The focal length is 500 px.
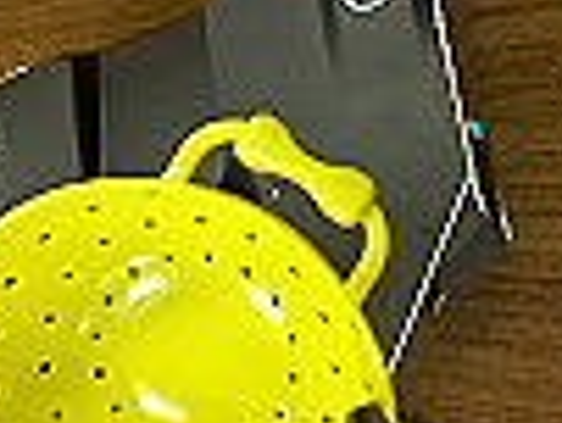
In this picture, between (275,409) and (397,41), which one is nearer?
(275,409)

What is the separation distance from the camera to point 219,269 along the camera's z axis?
0.159 meters

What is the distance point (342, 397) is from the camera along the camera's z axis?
149mm

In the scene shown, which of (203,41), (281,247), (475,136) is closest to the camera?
(281,247)

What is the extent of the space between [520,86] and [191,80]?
0.420m

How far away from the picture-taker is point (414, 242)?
40.0cm

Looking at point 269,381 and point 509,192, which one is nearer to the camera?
point 269,381

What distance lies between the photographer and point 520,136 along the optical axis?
645mm

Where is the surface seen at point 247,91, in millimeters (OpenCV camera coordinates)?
(-32, -115, 484)

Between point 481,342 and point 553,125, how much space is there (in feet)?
0.994

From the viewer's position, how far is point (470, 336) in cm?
67.5

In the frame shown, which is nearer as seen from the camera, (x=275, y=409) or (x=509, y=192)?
(x=275, y=409)

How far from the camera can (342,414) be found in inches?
5.74

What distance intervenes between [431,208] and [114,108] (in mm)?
415

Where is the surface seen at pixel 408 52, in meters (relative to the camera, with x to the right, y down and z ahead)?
(0.109, -0.135, 0.422)

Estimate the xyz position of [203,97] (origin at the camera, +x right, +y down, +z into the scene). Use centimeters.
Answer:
(-8.6, -12.8, 56.4)

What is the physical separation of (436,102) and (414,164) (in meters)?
0.055

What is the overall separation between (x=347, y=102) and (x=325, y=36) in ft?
0.215

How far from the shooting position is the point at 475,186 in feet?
1.280

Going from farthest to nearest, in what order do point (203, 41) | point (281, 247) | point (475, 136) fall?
point (203, 41) → point (475, 136) → point (281, 247)

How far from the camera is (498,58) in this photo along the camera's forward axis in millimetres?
651

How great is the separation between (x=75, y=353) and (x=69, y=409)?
0.052 ft

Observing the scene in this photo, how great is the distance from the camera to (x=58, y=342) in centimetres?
15.3
